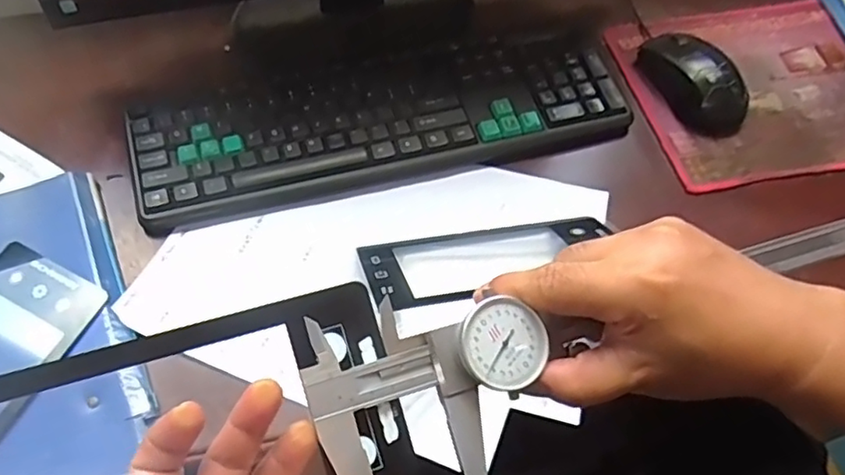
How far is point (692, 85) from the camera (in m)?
0.551
